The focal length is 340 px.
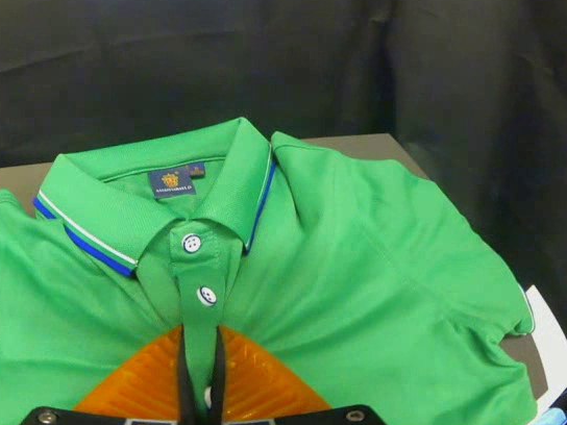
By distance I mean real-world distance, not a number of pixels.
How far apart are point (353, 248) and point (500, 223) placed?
2.634 ft

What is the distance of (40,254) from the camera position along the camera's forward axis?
156mm

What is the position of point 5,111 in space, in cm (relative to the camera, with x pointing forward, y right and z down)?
(50.4, -56.5, -23.7)

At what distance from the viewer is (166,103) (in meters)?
0.69

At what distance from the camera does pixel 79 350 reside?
0.421 ft

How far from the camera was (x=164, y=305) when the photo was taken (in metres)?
0.16

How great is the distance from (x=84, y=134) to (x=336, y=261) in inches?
26.86

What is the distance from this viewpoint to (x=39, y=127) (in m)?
0.57

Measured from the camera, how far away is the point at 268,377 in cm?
10.5

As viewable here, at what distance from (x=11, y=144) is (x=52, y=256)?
63.4 centimetres

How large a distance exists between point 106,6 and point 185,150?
529mm

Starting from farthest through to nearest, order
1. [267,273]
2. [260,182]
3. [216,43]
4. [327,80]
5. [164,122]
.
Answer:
[327,80], [164,122], [216,43], [260,182], [267,273]

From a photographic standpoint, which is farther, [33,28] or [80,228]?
[33,28]

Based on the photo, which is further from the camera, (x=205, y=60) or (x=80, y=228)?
(x=205, y=60)

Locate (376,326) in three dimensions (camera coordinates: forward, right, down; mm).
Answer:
(164, 51, 67)

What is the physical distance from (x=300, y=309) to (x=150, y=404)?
9.8 cm

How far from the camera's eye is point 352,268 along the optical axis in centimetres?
18.8

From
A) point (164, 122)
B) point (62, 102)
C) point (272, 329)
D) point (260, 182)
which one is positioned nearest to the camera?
point (272, 329)

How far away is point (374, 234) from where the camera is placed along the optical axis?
209 millimetres

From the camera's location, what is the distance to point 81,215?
17.6cm

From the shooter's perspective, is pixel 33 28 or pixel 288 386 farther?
pixel 33 28

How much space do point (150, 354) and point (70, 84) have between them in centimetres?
68.2

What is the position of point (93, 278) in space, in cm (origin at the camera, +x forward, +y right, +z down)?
(16.1, -10.0, 4.3)
